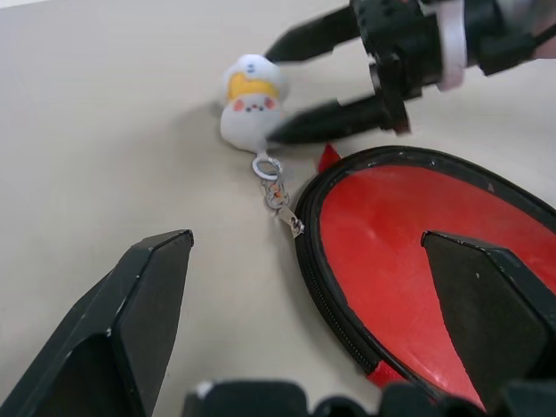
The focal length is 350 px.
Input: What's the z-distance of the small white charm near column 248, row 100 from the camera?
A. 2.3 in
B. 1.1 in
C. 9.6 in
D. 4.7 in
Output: C
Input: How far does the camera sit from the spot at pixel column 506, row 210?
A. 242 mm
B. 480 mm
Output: A
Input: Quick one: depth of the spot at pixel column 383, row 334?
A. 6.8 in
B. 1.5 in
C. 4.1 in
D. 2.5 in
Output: A
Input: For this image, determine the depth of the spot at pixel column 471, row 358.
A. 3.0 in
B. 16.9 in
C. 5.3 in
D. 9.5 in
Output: A
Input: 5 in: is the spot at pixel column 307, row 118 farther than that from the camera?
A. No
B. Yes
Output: B
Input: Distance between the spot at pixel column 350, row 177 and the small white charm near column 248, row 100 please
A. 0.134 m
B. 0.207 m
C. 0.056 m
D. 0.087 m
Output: D
